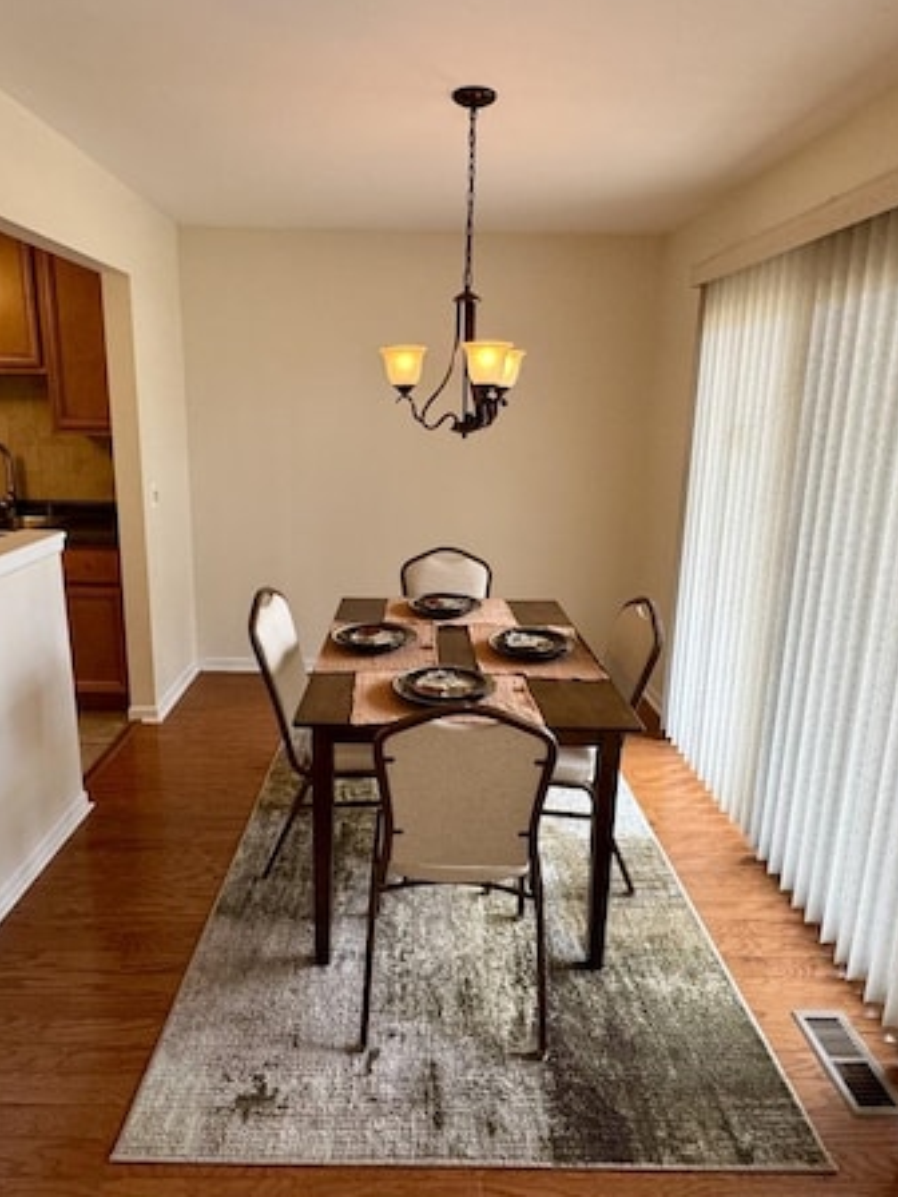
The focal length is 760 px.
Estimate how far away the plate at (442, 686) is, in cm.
228.5
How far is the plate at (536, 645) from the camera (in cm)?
271.1
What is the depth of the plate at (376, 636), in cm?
275.0
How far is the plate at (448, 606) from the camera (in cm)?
317.0
